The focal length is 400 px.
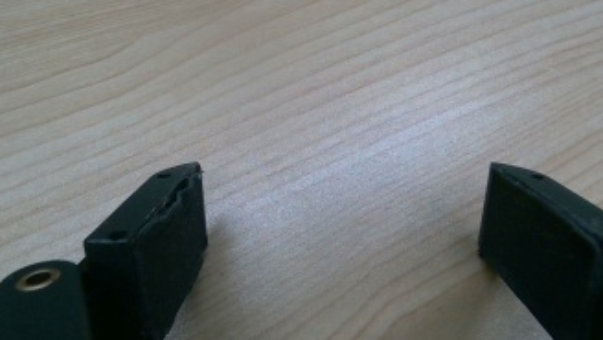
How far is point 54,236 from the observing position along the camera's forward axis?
10.6 centimetres

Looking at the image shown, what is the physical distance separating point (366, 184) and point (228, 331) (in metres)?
0.053

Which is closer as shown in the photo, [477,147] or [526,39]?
[477,147]

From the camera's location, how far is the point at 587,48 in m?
0.137

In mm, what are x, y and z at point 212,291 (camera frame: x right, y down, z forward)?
(-22, 30, 99)

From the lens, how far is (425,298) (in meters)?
0.098

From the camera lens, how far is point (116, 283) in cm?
6.4

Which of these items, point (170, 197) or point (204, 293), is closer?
point (170, 197)

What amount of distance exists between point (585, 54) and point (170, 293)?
0.495 feet

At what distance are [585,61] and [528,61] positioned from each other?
2.0cm

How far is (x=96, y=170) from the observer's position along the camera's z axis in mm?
116

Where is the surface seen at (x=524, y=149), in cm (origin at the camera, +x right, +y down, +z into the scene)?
(6.6, -0.6, 11.8)

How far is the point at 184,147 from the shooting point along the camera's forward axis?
0.119 m

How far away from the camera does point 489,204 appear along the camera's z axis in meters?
0.087

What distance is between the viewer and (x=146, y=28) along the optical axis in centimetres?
14.4

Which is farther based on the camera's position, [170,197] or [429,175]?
[429,175]

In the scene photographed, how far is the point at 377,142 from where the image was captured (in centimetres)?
12.0

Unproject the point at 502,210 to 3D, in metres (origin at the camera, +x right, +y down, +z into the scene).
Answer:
(0.042, 0.008, 0.083)

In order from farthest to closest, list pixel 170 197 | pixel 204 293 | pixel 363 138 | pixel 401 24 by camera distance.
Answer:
pixel 401 24 → pixel 363 138 → pixel 204 293 → pixel 170 197

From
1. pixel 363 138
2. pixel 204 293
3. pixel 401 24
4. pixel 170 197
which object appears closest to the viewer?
pixel 170 197

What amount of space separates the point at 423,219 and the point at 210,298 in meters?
0.059

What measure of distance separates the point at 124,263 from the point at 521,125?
0.380 ft
